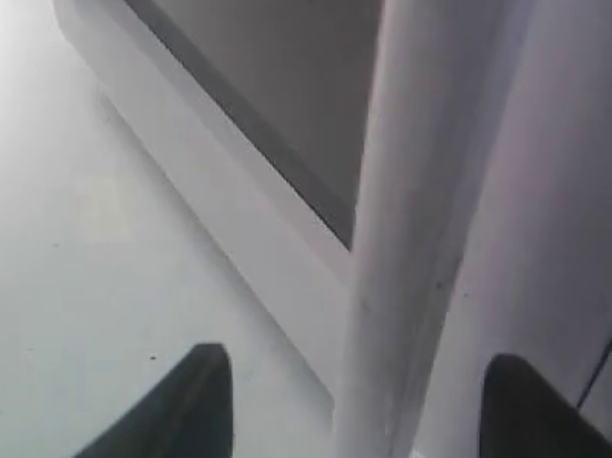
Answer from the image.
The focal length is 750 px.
Let me know the depth of the spot at (x=166, y=169).
Answer: 12.2 inches
Depth estimate for the spot at (x=215, y=457), please.
Answer: 4.2 inches
Looking at this photo, what's the depth of the spot at (x=201, y=335)?
Answer: 10.8 inches
Looking at this photo, what's the depth of the spot at (x=60, y=359)?
Answer: 10.4 inches
If you measured straight from the spot at (x=201, y=335) to the spot at (x=215, y=457) with a ruler, what would you get?
Answer: 6.6 inches
How much distance lies between the spot at (x=60, y=359) and the spot at (x=166, y=169), point to point?
Answer: 3.4 inches
distance camera the spot at (x=149, y=337)
Answer: 10.7 inches
